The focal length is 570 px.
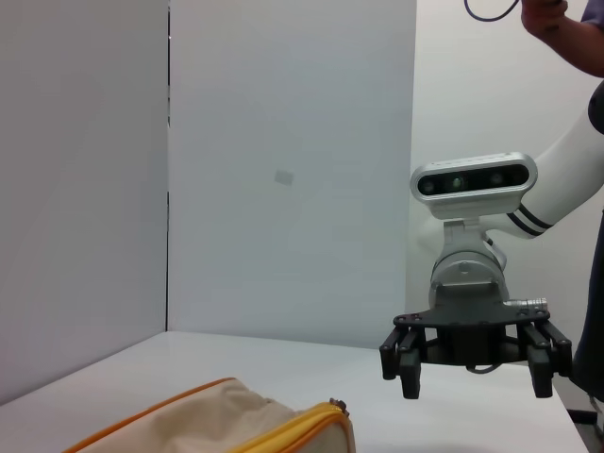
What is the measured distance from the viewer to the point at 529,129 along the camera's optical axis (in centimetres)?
130.3

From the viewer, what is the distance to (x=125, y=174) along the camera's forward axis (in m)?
0.872

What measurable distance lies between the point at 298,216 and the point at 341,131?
0.501 feet

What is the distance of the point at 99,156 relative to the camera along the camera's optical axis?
2.662ft

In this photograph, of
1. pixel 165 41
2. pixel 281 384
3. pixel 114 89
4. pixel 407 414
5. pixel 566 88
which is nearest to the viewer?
pixel 407 414

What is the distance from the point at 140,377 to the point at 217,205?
33.2cm

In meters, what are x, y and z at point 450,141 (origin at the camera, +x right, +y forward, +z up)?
(0.362, 1.349, 0.206)

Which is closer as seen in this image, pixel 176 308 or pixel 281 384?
pixel 281 384

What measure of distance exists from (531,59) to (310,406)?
1000mm

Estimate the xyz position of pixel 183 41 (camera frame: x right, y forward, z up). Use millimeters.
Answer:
(-187, 966, 313)

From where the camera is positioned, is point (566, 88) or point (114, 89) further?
point (566, 88)

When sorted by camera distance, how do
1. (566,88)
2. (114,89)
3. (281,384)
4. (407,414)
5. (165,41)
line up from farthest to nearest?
(566,88) → (165,41) → (114,89) → (281,384) → (407,414)

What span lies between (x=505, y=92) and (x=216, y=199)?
29.12 inches

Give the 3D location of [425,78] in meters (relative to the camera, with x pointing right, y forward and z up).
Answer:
(0.303, 1.353, 0.352)

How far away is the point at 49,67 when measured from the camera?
2.327ft

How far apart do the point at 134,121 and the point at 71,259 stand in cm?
24.3

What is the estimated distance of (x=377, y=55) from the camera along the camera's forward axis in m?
0.886

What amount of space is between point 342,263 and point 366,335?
0.398 ft

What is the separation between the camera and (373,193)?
0.905 metres

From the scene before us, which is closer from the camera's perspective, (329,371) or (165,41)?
(329,371)

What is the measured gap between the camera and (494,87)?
131.5cm

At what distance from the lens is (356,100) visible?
90.0 cm

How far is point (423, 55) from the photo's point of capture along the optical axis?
135.0 cm
